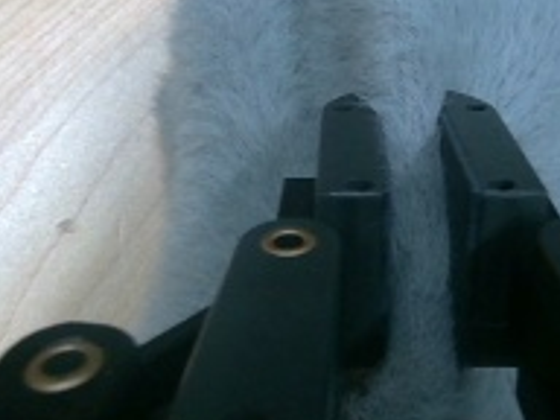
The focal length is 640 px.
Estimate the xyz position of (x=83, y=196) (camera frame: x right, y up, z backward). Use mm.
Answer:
(-48, 4, -165)

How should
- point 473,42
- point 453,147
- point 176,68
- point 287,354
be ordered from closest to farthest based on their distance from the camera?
1. point 287,354
2. point 453,147
3. point 473,42
4. point 176,68

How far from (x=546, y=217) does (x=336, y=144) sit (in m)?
0.034

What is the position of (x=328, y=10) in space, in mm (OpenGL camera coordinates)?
(11, 46, -143)

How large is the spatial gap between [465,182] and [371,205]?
0.015m

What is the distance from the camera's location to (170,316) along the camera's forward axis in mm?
136

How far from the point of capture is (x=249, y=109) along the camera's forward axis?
5.85 inches

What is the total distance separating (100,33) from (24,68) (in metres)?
0.022

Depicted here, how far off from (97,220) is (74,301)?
0.020 m

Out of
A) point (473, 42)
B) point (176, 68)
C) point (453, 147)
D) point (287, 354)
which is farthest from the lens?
point (176, 68)

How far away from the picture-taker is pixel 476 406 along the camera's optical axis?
0.101 meters

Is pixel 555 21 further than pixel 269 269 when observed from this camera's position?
Yes

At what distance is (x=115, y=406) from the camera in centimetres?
6.0

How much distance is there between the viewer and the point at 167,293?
0.139 metres

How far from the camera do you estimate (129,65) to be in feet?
0.583

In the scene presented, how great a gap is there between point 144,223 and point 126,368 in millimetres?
103

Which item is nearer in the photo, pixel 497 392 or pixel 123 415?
pixel 123 415

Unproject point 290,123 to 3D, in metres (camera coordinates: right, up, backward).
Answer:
(0.003, 0.020, -0.145)

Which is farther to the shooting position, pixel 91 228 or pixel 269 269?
pixel 91 228

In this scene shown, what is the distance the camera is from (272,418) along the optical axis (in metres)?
0.054

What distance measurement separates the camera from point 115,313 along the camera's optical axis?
15.7 cm

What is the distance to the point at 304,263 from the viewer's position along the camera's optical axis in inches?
2.94

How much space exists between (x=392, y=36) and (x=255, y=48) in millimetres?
41
